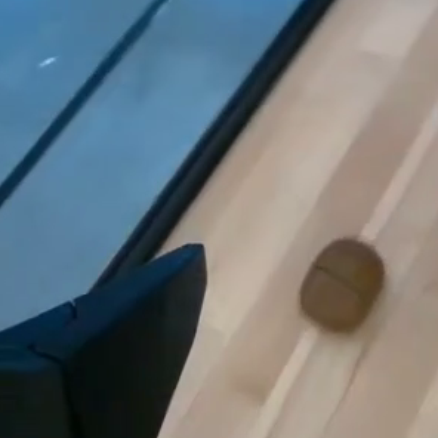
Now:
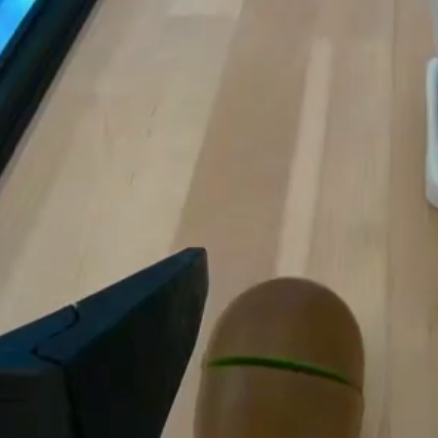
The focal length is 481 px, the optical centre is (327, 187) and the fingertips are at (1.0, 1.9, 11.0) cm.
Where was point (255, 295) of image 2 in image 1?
[340, 248]
